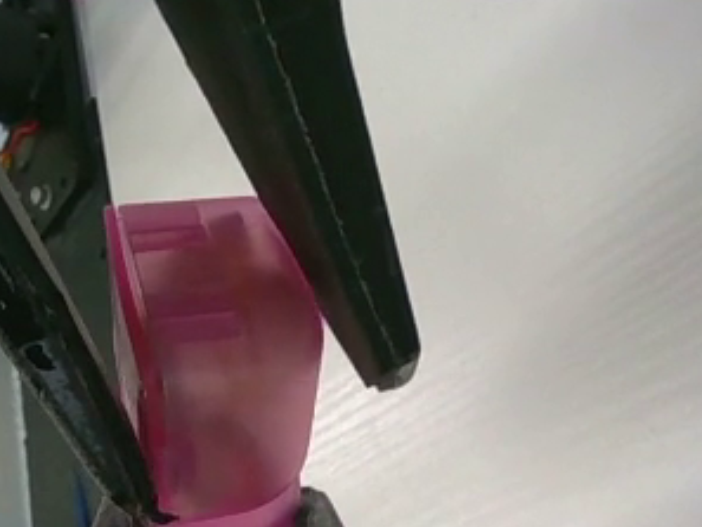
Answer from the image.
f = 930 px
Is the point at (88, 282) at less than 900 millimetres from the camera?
Yes.

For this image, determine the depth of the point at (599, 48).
248 millimetres.

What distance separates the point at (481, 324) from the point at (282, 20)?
178 millimetres.

